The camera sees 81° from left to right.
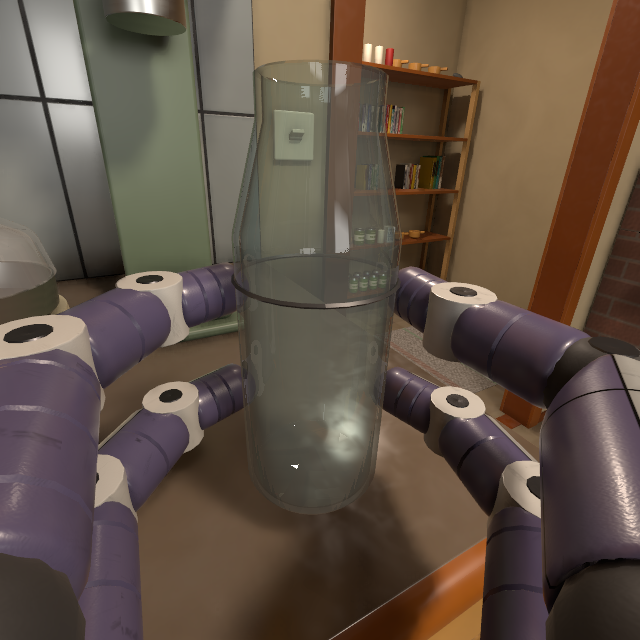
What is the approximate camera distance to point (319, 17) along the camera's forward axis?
62.5 centimetres

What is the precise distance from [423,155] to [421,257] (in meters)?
0.821

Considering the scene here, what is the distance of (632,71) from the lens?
1111 mm

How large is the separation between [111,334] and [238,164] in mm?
592

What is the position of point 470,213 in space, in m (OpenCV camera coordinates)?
(1.154, -0.816, 2.851)

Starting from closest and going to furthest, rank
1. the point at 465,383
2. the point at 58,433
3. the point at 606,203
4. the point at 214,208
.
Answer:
the point at 58,433
the point at 214,208
the point at 606,203
the point at 465,383

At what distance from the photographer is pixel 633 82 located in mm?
1113

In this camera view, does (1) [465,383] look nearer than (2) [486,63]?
Yes

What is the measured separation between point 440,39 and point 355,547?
3.260 metres

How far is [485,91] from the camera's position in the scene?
101.26 inches

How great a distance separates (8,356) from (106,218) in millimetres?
569

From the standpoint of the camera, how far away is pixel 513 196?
2.528 metres

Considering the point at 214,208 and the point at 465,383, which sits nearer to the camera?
the point at 214,208

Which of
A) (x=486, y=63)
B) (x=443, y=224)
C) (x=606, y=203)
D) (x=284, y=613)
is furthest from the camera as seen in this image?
(x=443, y=224)

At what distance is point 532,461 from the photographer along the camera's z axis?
146 mm

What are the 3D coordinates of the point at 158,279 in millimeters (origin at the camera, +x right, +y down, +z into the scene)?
(-67, -17, 154)

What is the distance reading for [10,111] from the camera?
1.580 feet

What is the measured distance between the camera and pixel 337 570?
0.624 feet

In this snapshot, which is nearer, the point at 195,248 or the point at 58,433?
the point at 58,433

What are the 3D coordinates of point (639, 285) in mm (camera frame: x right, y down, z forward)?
(1156, -125, 1345)

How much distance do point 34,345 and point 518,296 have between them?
2930mm

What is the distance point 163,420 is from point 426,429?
0.125 meters

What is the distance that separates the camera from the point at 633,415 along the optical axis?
7.7 centimetres
